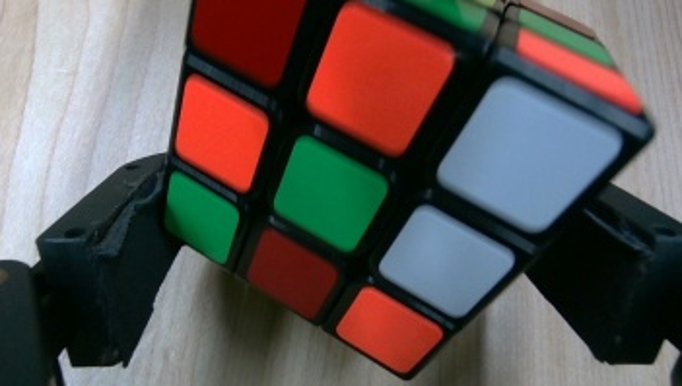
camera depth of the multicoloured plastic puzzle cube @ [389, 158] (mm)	54
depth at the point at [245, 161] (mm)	63
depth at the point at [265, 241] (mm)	70
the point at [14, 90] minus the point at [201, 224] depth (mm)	48
